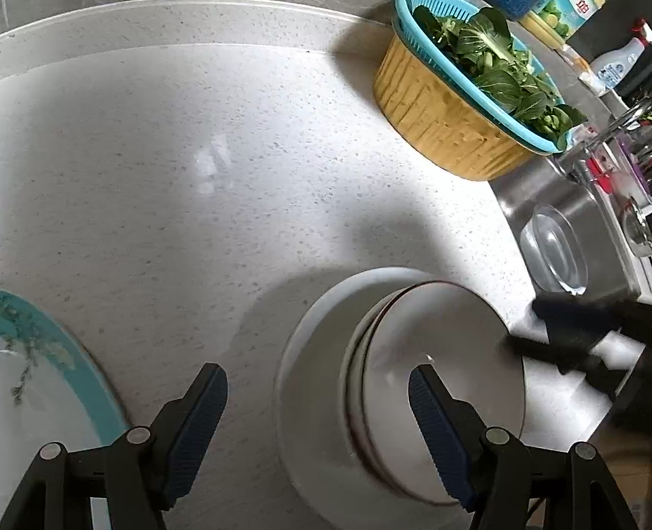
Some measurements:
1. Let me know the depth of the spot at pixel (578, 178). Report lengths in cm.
66.5 centimeters
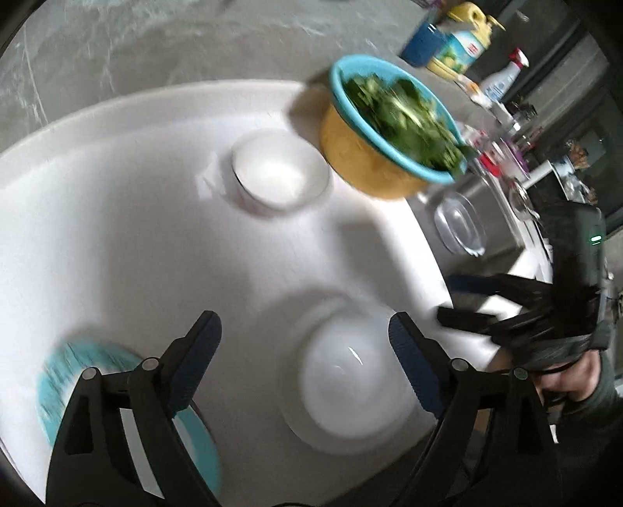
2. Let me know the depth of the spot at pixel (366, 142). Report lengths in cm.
27.5 centimeters
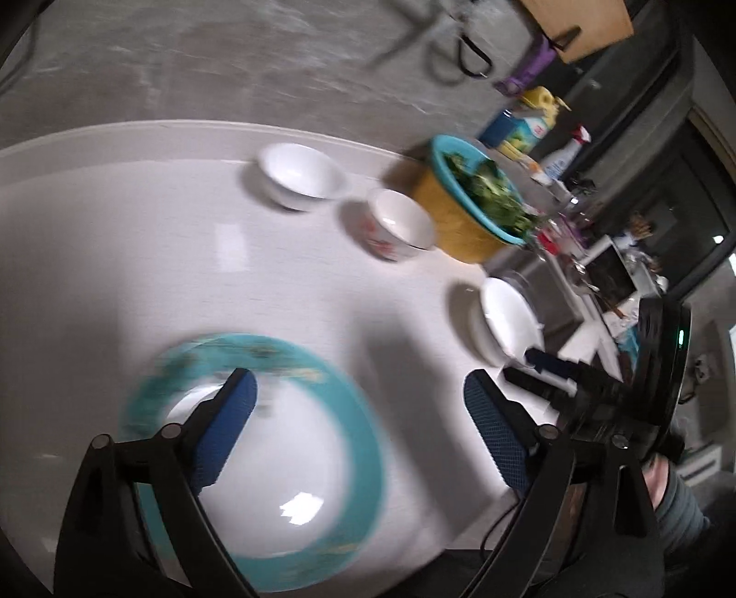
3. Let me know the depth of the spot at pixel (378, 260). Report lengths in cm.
39.8 centimeters
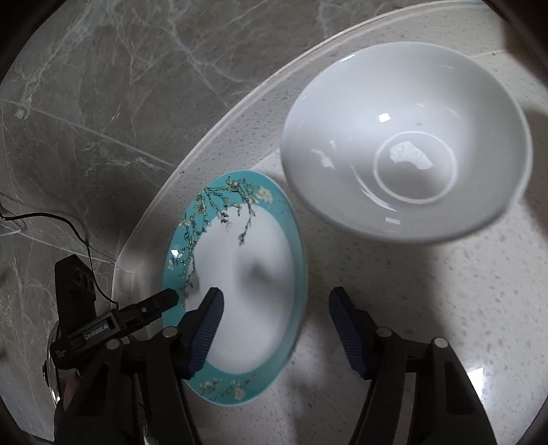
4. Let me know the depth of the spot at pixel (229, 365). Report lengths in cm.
17.1 centimeters
